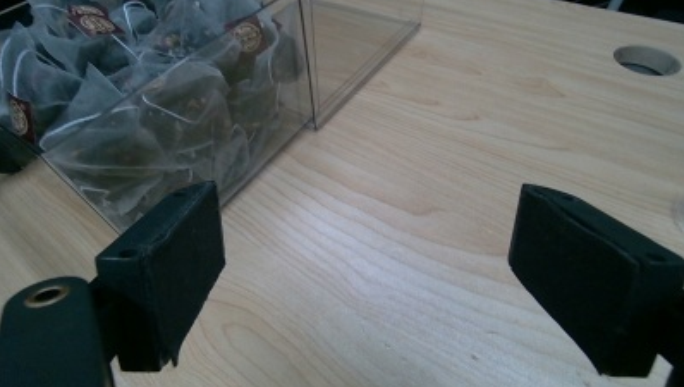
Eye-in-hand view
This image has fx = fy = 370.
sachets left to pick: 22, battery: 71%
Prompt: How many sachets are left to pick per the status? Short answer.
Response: 22 sachets

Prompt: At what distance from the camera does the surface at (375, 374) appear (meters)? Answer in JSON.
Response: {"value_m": 0.172}

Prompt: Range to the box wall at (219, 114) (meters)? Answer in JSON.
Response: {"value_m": 0.201}

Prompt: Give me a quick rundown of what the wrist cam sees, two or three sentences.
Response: A light wood-grain tabletop fills most of the view, with two dark gripper fingers coming in from the left and right edges. At the upper left there are clear-walled containers, one holding a pile of mesh sachets with strings and dark red tags. A round hole is visible in the table at the upper right.

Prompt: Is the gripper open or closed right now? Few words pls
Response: Open, fingers apart

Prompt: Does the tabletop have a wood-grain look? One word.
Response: Yes

